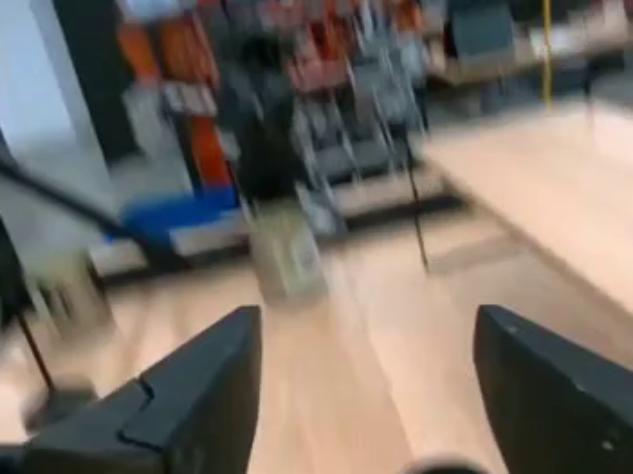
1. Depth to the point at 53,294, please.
about 0.647 m
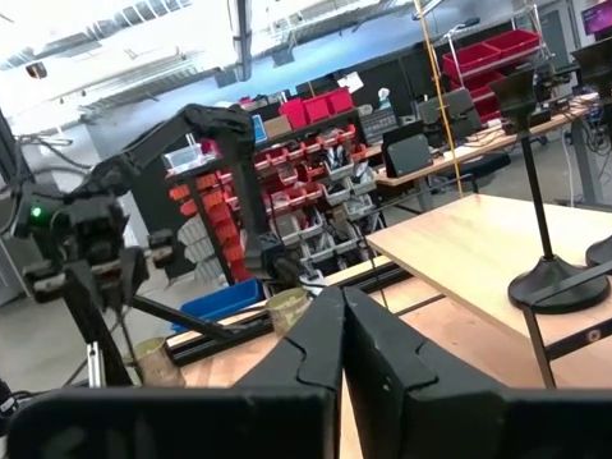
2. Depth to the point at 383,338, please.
about 0.073 m
